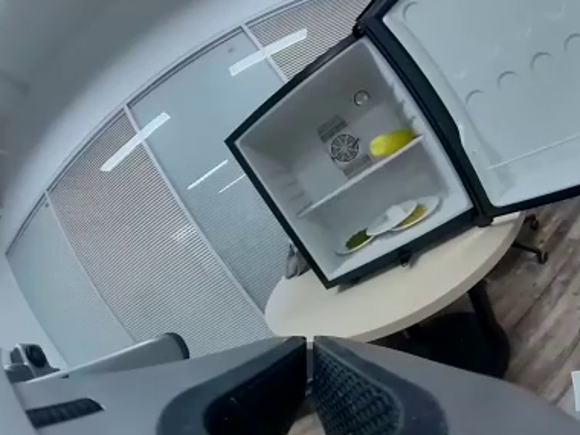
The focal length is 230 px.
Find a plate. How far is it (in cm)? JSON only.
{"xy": [396, 214], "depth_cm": 57.3}
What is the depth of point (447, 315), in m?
1.16
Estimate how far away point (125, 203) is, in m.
1.49
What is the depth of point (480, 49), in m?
0.25
